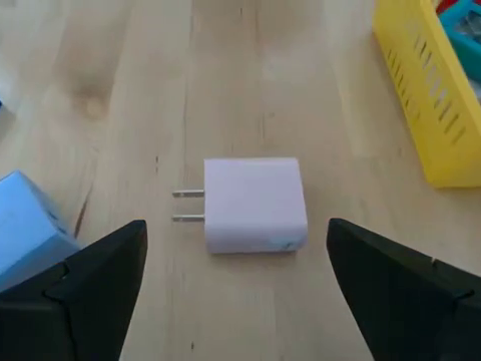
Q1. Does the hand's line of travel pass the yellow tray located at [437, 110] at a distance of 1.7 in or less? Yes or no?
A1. No

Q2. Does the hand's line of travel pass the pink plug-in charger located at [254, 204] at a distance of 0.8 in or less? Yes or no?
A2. Yes

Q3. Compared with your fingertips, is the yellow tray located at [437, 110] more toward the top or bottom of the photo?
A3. Top

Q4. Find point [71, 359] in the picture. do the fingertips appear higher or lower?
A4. Higher

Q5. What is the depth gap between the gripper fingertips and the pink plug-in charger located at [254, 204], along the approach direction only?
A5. ~27 mm

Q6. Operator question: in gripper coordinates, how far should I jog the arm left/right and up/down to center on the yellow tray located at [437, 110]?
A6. Right by 94 mm / up by 33 mm

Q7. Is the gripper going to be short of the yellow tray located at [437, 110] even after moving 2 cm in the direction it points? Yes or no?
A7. Yes

